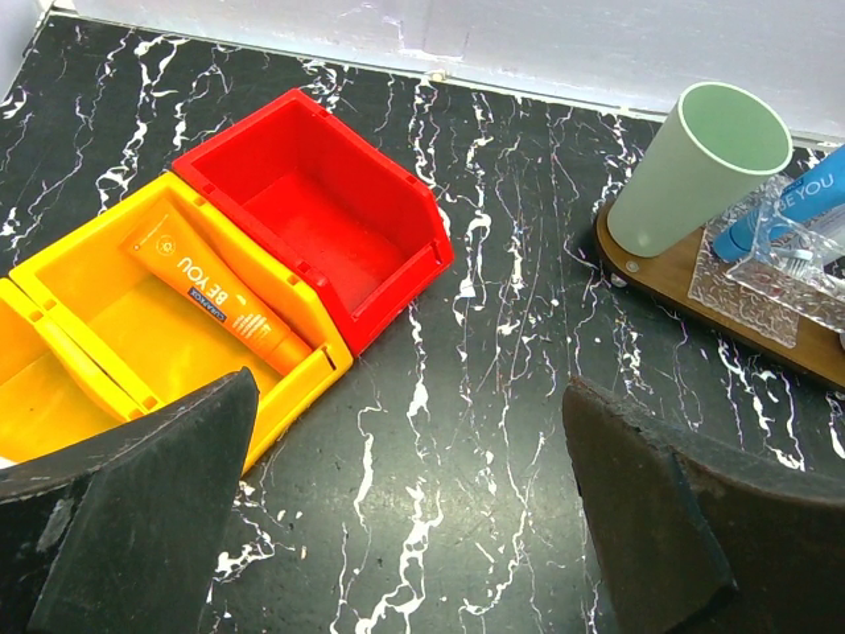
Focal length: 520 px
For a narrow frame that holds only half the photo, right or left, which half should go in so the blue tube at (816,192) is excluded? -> Left
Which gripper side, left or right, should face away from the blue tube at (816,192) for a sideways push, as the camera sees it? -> Left
